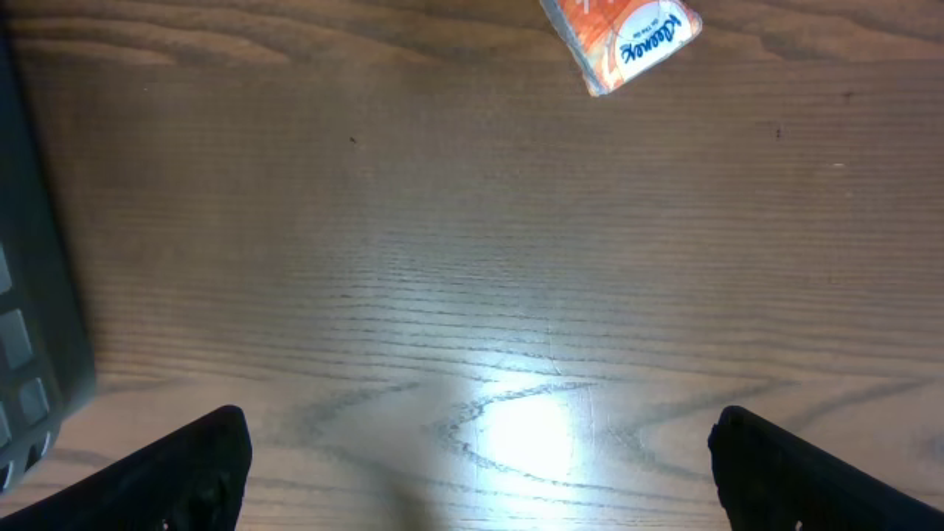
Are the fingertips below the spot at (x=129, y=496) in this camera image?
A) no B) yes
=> A
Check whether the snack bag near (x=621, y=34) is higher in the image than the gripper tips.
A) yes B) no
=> A
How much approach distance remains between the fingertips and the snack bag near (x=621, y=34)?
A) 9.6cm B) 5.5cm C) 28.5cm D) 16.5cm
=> D
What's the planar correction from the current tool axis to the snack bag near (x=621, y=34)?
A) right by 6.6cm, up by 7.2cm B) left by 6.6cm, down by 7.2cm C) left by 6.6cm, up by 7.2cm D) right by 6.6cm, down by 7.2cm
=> A
